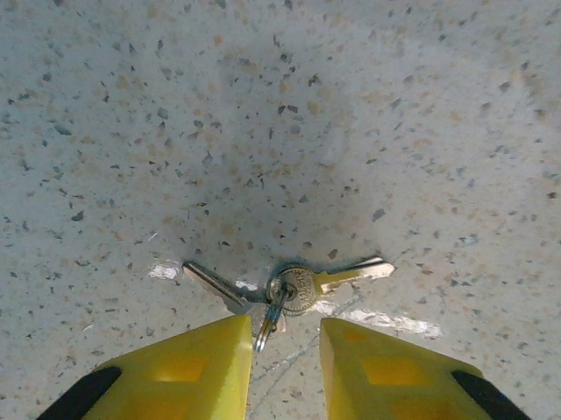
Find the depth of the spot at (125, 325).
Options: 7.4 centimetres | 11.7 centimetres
11.7 centimetres

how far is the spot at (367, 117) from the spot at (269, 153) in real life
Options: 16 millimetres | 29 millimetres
29 millimetres

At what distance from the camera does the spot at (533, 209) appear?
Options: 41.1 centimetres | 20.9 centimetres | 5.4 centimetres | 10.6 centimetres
10.6 centimetres

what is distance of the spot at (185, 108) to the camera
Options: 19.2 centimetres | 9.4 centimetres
9.4 centimetres

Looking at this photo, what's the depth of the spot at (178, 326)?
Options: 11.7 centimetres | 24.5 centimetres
11.7 centimetres

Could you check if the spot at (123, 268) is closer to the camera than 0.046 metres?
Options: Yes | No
No

